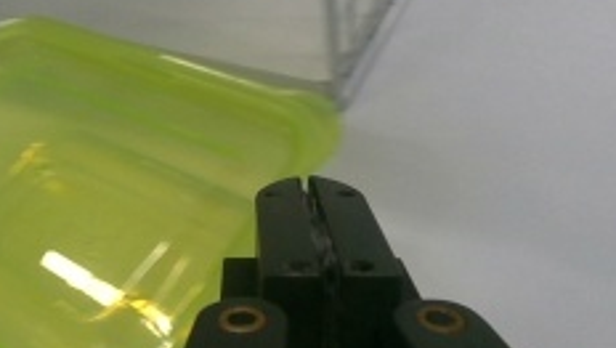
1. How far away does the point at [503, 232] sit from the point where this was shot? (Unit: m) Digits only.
0.192
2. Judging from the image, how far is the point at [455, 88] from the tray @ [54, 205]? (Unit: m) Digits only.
0.165
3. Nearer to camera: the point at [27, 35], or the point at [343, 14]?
point at [27, 35]
